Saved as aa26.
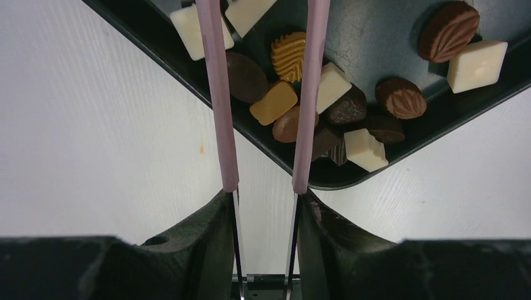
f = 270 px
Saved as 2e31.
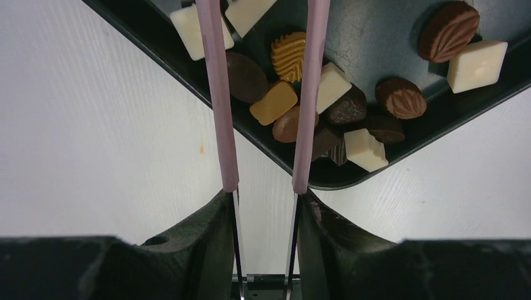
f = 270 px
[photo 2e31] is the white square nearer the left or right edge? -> Right
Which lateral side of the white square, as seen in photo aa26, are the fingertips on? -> Left
